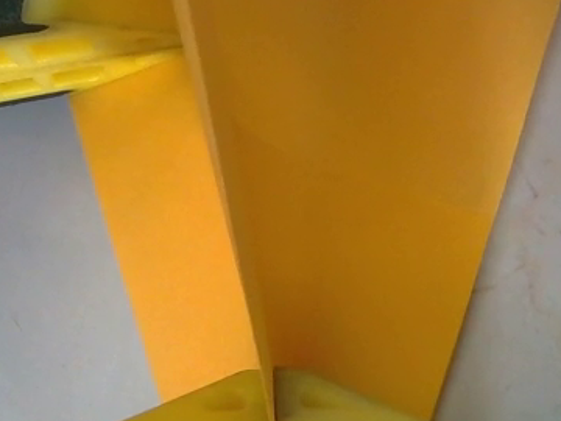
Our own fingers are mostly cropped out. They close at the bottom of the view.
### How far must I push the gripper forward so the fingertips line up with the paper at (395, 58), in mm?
Approximately 15mm.

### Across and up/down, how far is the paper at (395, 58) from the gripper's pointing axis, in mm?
Move the gripper 16mm to the right and 49mm up.

